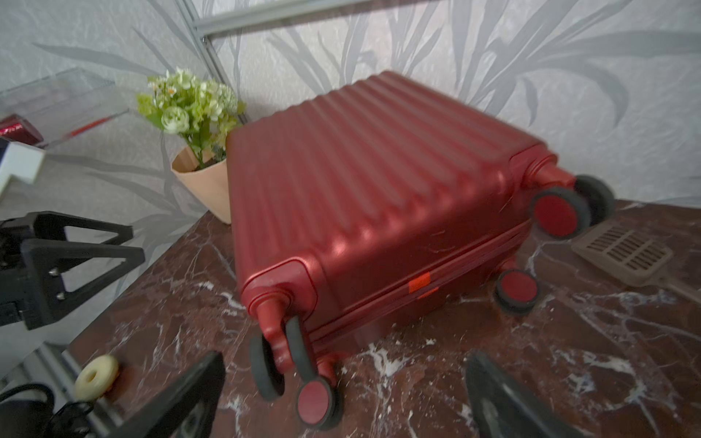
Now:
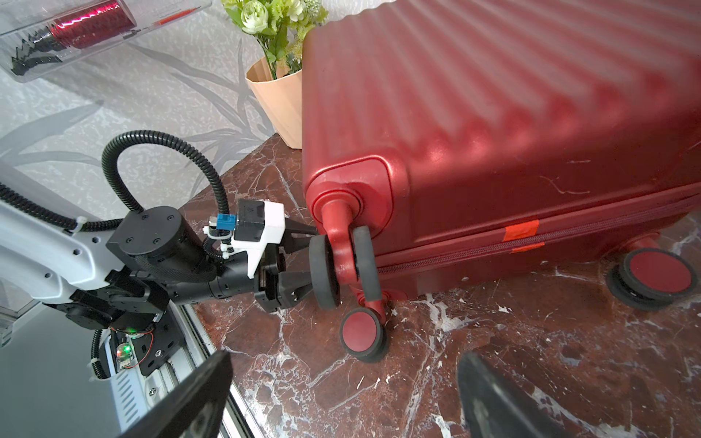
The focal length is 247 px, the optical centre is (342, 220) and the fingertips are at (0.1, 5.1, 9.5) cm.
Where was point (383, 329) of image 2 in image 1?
[334, 392]
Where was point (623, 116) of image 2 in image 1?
[452, 203]
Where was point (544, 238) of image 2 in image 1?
[437, 284]
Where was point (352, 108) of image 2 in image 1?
[273, 212]
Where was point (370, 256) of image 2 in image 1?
[301, 347]
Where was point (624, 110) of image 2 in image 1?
[452, 197]
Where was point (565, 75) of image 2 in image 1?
[415, 176]
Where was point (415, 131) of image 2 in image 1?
[322, 231]
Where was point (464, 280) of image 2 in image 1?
[394, 326]
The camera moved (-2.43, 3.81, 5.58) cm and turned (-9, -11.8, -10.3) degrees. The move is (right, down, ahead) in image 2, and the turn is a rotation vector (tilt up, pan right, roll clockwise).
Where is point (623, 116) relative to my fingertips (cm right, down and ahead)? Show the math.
In image 1: (452, 203)
Lens distortion: small
Corrected for the turn = (452, 203) rotated by (9, 11.8, 10.3) degrees = (528, 187)
Disparity in x = 528 − 623 = -95 px
Pixels from centre = 528 − 342 = 186 px
Depth = (focal length × move right − pixels from centre × move ahead) ÷ disparity = (247 × (-2.43) − 186 × 5.58) ÷ (-95) = (-600.21 − 1037.88) ÷ (-95) = -1638.09 ÷ (-95) = 17.2 cm
Right of the camera ≈ 19.7 cm
Down from the camera ≈ -6.9 cm
From the fingertips = (right, down, depth) − fingertips = (19.7, -6.9, 17.2) − (0.1, 5.1, 9.5) = (19.6, -12.0, 7.7) cm
Between the fingers? no
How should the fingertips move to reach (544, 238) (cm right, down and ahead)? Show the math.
In image 1: (437, 284)
Lens distortion: small
Corrected for the turn = (437, 284) rotated by (9, 11.8, 10.3) degrees = (485, 270)
Disparity in x = 485 − 544 = -59 px
Pixels from centre = 485 − 342 = 143 px
Depth = (focal length × move right − pixels from centre × move ahead) ÷ disparity = (247 × (-2.43) − 143 × 5.58) ÷ (-59) = (-600.21 − 797.94) ÷ (-59) = -1398.15 ÷ (-59) = 23.7 cm
Right of the camera ≈ 19.5 cm
Down from the camera ≈ 1.6 cm
From the fingertips = (right, down, depth) − fingertips = (19.5, 1.6, 23.7) − (0.1, 5.1, 9.5) = (19.4, -3.5, 14.2) cm
Between the fingers? no
